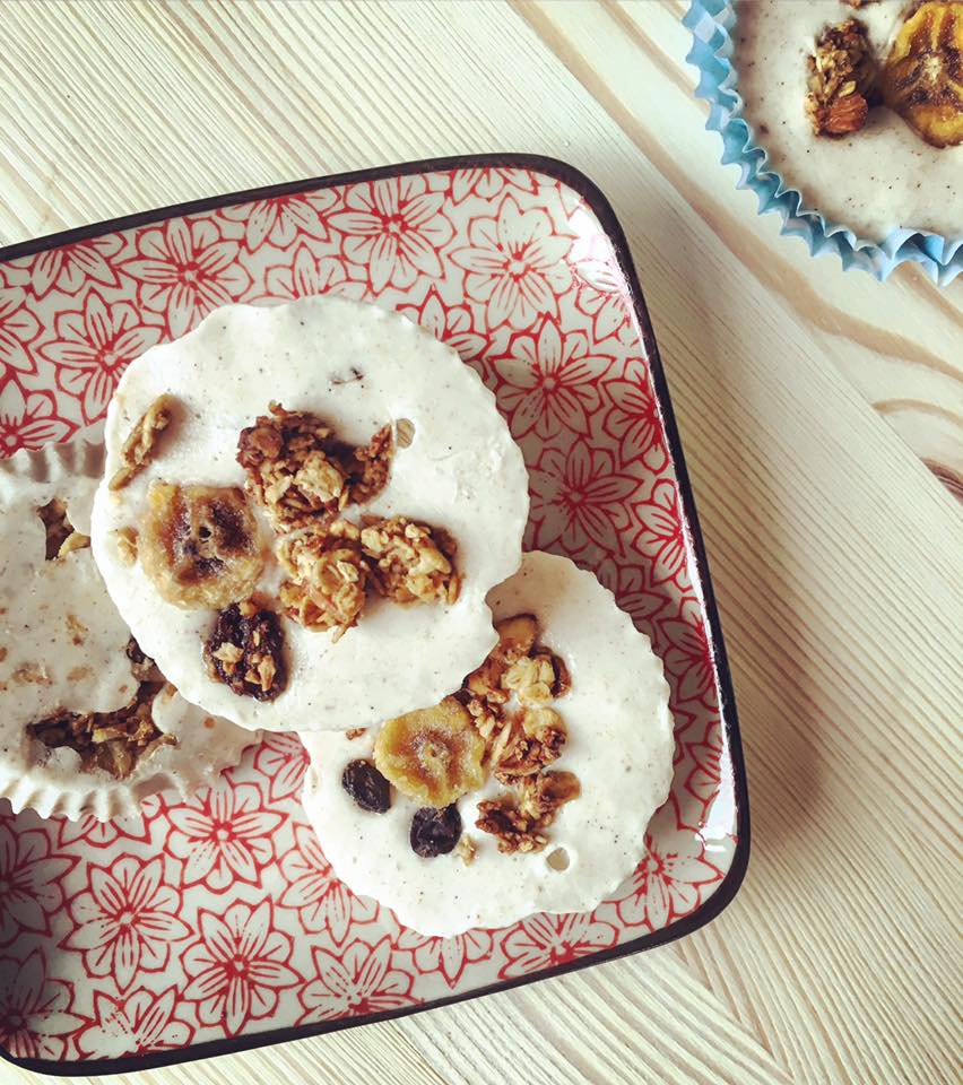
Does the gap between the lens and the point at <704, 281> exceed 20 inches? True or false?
False
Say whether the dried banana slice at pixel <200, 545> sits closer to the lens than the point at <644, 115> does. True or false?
True
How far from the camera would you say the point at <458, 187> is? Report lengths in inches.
Estimated at 11.3 inches.
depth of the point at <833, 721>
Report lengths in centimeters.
29.8 centimeters, roughly.
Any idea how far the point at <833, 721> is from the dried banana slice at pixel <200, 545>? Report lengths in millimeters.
The distance is about 126 millimeters.
